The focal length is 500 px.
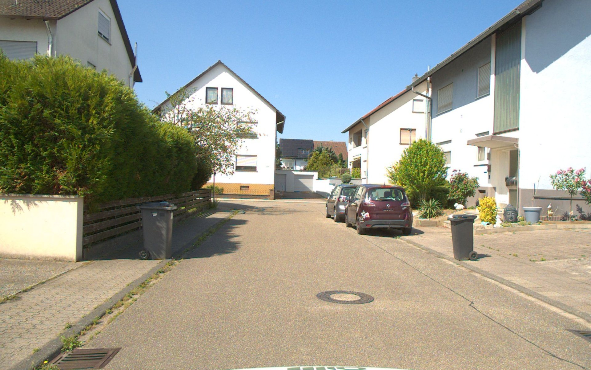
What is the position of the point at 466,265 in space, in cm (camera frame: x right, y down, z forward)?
(348, 166, 1039)

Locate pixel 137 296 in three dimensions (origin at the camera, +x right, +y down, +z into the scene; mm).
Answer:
(-2263, 1513, 6904)

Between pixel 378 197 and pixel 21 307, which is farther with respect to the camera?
pixel 378 197

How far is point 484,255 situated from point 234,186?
34.0 meters

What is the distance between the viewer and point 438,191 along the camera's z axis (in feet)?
72.6

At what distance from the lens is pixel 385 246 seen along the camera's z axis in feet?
42.9

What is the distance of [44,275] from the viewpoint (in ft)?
25.4

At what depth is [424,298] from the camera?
703 cm

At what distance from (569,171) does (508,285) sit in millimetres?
9310

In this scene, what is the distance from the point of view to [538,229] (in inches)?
616

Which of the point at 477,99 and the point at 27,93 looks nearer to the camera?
the point at 27,93

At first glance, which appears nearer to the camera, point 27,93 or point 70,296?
point 70,296

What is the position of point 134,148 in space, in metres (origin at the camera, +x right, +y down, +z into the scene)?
(-3.66, -0.71, 10.96)

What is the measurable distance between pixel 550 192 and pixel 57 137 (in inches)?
607

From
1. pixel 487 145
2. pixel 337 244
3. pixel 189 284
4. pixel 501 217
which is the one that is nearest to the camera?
pixel 189 284

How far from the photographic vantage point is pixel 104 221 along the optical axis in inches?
416

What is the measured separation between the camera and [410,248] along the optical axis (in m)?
12.9

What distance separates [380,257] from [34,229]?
682 centimetres

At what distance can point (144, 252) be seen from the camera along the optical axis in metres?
9.64

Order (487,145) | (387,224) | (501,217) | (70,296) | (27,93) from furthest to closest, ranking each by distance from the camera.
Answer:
(487,145)
(501,217)
(387,224)
(27,93)
(70,296)

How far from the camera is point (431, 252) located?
12.3 meters

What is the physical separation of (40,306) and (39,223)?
3399mm

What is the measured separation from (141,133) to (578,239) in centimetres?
1126
